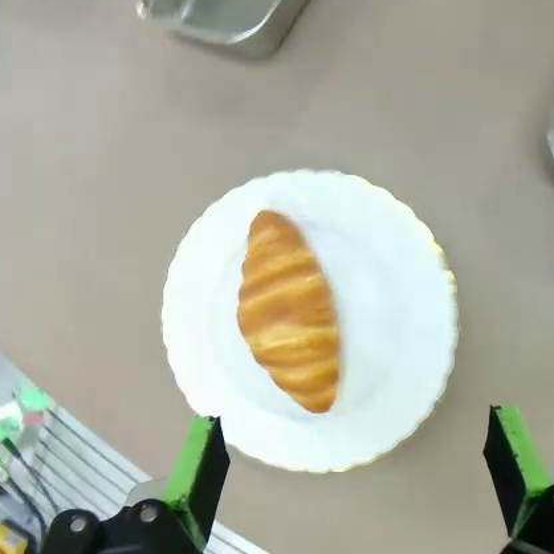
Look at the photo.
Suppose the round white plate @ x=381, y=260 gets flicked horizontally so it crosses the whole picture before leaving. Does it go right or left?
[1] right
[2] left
2
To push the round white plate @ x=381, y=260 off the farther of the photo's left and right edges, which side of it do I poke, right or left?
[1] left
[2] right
2
